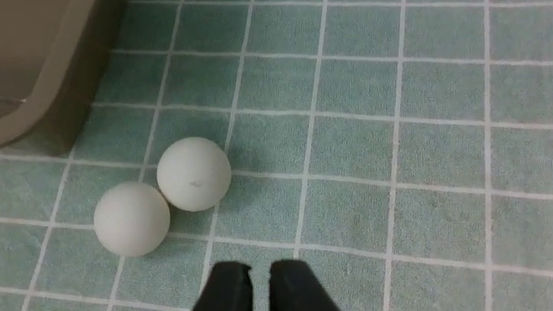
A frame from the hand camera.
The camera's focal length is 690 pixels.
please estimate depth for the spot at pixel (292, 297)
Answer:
Roughly 100 millimeters.
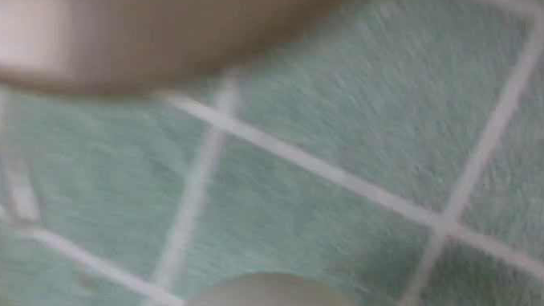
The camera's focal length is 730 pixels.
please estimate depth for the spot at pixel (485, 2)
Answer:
Roughly 135 millimeters.
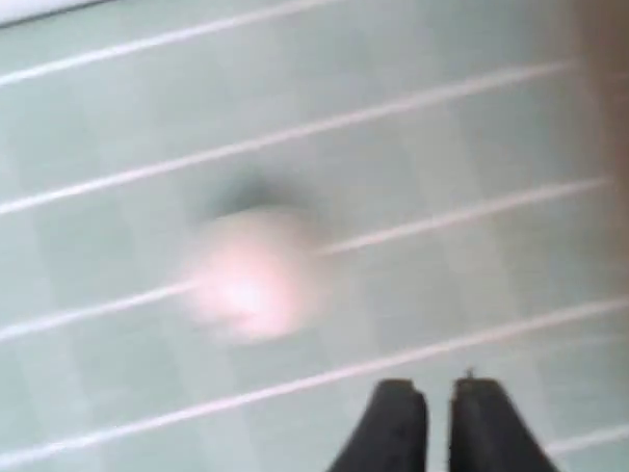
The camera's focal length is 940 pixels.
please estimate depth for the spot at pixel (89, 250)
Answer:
Roughly 300 millimeters.
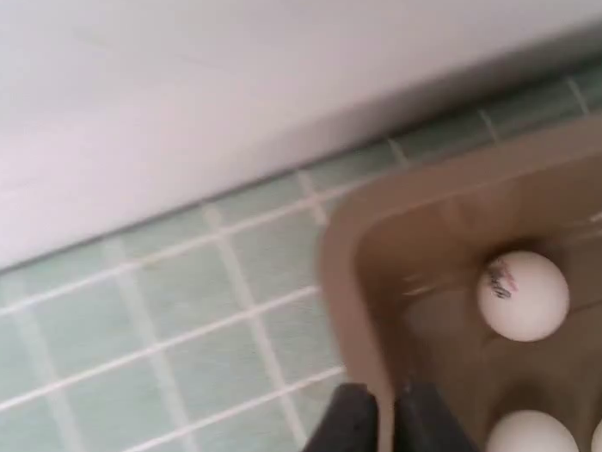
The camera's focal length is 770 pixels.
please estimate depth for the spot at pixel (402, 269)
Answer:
Roughly 339 millimeters.
